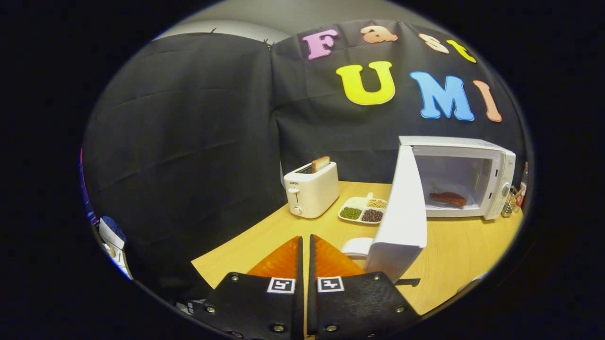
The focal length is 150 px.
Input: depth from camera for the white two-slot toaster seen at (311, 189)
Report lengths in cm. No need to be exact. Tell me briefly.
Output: It's 45 cm away.
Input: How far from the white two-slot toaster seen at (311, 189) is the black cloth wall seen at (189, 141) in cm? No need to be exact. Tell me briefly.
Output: It comes to 57 cm.
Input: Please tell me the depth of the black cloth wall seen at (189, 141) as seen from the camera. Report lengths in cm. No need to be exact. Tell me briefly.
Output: 51 cm.
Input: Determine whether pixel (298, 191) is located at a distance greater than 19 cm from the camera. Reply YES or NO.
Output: YES
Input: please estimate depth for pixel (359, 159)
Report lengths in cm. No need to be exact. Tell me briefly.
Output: Somewhere near 77 cm.
